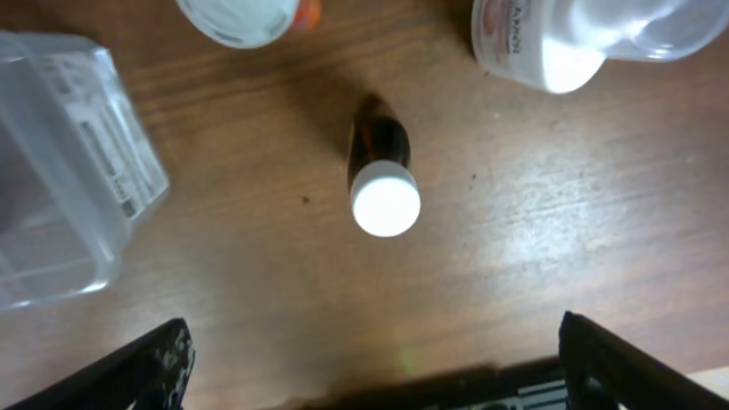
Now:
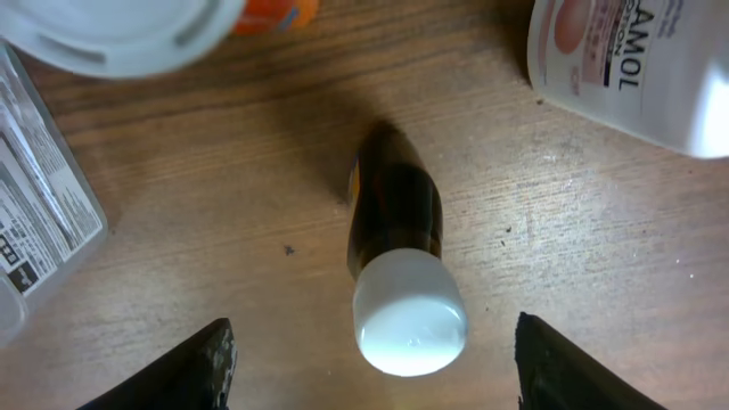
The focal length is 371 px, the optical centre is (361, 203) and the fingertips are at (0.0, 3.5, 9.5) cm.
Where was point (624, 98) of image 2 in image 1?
[516, 61]
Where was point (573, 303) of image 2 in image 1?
[532, 237]
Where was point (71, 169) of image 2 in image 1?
[147, 141]
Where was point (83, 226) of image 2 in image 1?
[157, 182]
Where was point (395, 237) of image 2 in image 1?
[376, 157]
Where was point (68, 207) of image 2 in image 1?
[148, 167]
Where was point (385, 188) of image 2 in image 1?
[370, 131]
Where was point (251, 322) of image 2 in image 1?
[275, 262]
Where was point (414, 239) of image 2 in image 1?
[387, 156]
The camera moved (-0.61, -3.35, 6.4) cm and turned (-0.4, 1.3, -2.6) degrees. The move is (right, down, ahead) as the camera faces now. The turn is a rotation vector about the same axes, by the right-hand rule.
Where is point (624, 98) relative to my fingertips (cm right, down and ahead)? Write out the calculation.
Match in image 1: (516, 61)
Lens distortion: small
Corrected for the turn = (516, 61) rotated by (0.4, -1.3, 2.6) degrees = (513, 66)
Parallax in x = 513 - 624 = -111 px
Pixels from centre = 513 - 361 = 152 px
Depth = (focal length · move right - pixels from centre · move ahead) / parallax = (371 · (-0.61) - 152 · 6.4) / (-111) = (-226.31 - 972.8) / (-111) = -1199.11 / (-111) = 10.8 cm
Right of the camera ≈ 7.8 cm
Down from the camera ≈ -3.1 cm
From the fingertips = (right, down, depth) - fingertips = (7.8, -3.1, 10.8) - (0.0, 3.5, 9.5) = (7.8, -6.6, 1.3) cm
Between the fingers? no
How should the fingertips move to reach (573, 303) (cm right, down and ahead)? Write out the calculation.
Match in image 1: (532, 237)
Lens distortion: small
Corrected for the turn = (532, 237) rotated by (0.4, -1.3, 2.6) degrees = (520, 242)
Parallax in y = 242 - 303 = -61 px
Pixels from centre = 242 - 203 = 39 px
Depth = (focal length · move down - pixels from centre · move ahead) / parallax = (371 · (-3.35) - 39 · 6.4) / (-61) = (-1242.85 - 249.6) / (-61) = -1492.45 / (-61) = 24.5 cm
Right of the camera ≈ 14.2 cm
Down from the camera ≈ 6.6 cm
From the fingertips = (right, down, depth) - fingertips = (14.2, 6.6, 24.5) - (0.0, 3.5, 9.5) = (14.2, 3.1, 15.0) cm
Between the fingers? no
